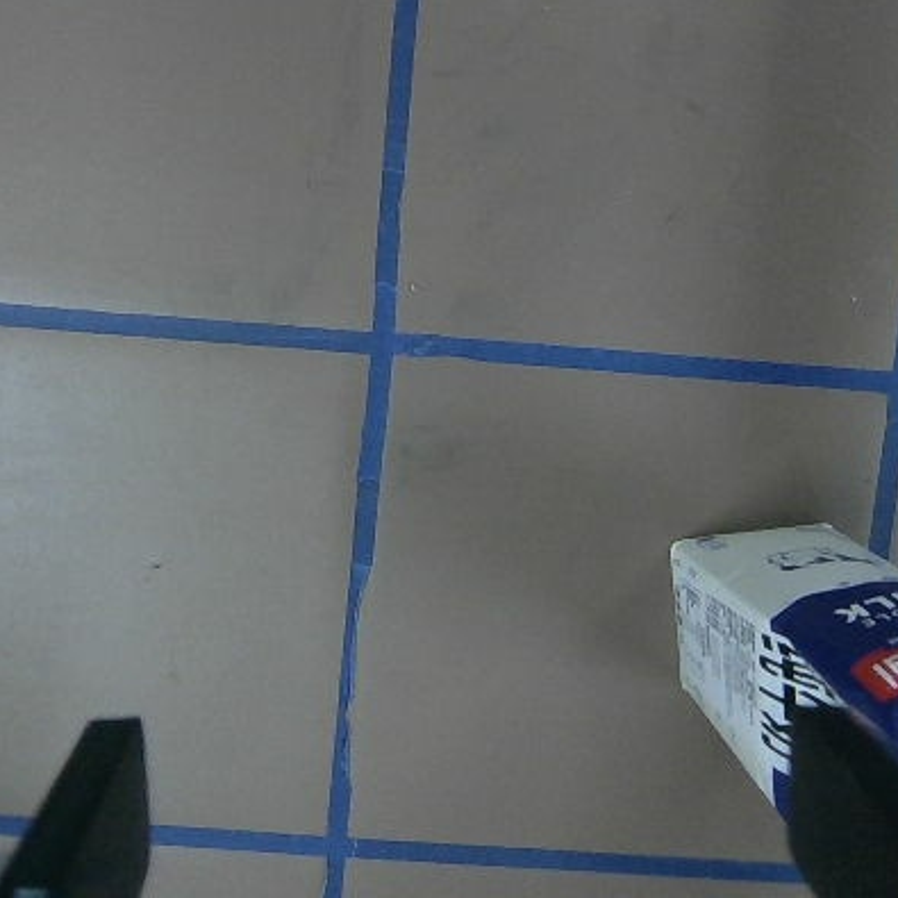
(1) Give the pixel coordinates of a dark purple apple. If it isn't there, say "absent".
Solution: absent
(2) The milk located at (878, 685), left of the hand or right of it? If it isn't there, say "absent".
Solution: right
